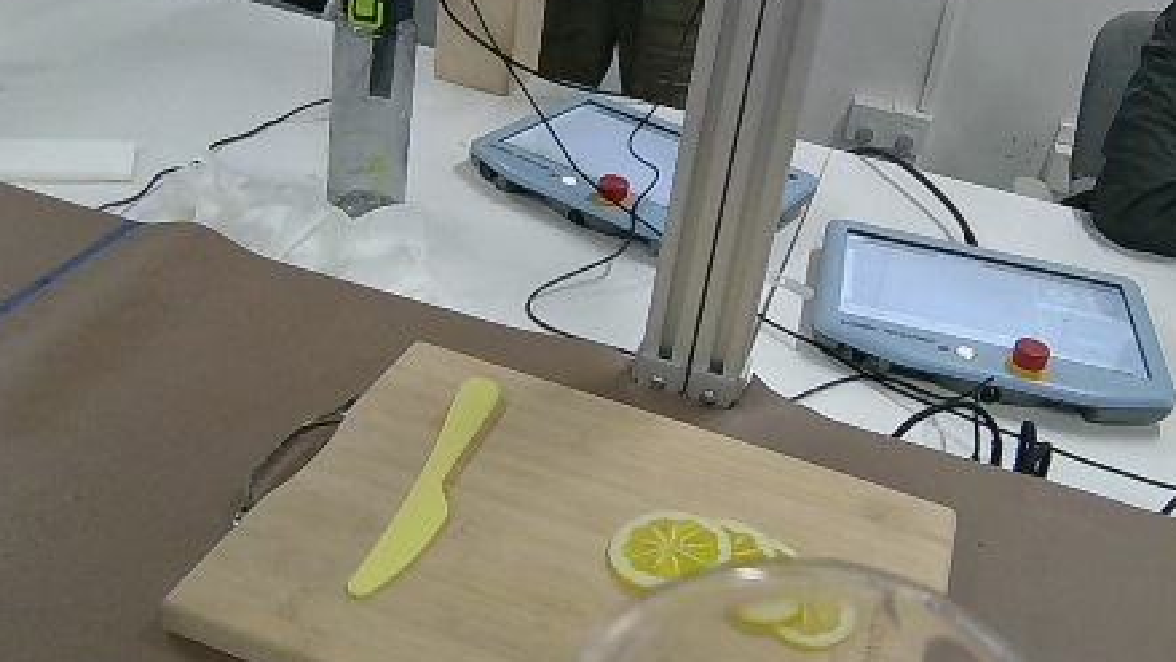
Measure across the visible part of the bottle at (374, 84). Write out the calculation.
True span ~ 6.5 cm
Opposite edges: (333, 83), (411, 85)
Apparent span = sqrt((411 - 333)**2 + (85 - 83)**2) = 78 px
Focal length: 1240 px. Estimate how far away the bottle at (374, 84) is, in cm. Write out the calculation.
Distance from the camera = focal length * true span / apparent span = 1240 * 6.5 / 78 = 103.3 cm
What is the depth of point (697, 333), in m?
0.733
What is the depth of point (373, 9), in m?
1.006
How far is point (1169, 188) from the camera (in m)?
1.278
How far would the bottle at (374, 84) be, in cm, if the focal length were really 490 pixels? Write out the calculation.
Distance from the camera = focal length * true span / apparent span = 490 * 6.5 / 78 = 40.8 cm
